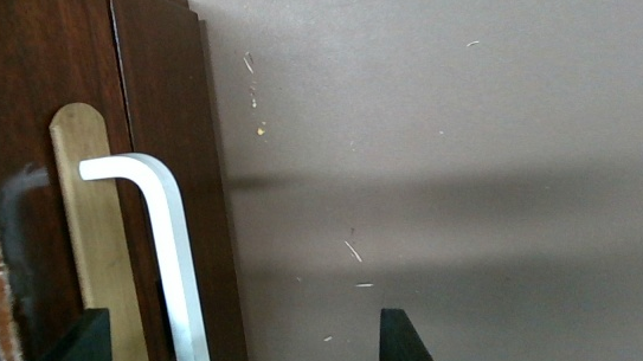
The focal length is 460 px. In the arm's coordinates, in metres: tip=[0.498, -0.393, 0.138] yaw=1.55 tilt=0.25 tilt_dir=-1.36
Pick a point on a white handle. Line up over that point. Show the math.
White handle: pixel (172, 272)
Spot straight below the gripper: (311, 209)
Offset right in the image ≈ -0.024 m
Offset up in the image ≈ 0.018 m (measured parallel to the ground, though from here the point appears below the landing spot)
Image right, in the arm's axes = (cos(yaw), sin(yaw)) = (cos(1.55), sin(1.55)) = (0.021, 1.000)
Image up, in the arm's axes = (-sin(yaw), cos(yaw)) = (-1.000, 0.021)
Move = offset right × image right + offset up × image up = -0.024 × (0.021, 1.000) + 0.018 × (-1.000, 0.021) = (-0.019, -0.024) m
Goal = tip + move = (0.498, -0.393) + (-0.019, -0.024) = (0.479, -0.417) m
Distance to move = √((-0.019)² + (-0.024)²) = 0.031 m
Already lined up (within 0.02 m)? 0.031 ≥ 0.02, so no
